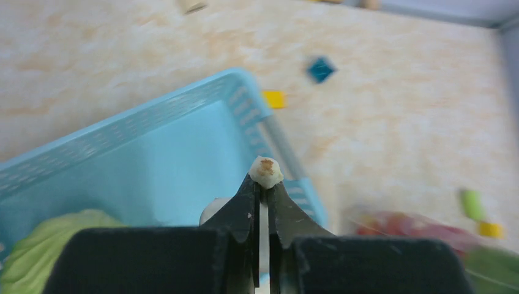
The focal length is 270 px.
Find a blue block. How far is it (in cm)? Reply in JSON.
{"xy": [321, 68], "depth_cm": 40.8}
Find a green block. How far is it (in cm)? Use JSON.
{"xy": [470, 200], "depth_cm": 48.7}
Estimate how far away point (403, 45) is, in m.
0.509
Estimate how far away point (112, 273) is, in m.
0.030
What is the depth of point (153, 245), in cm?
3.2
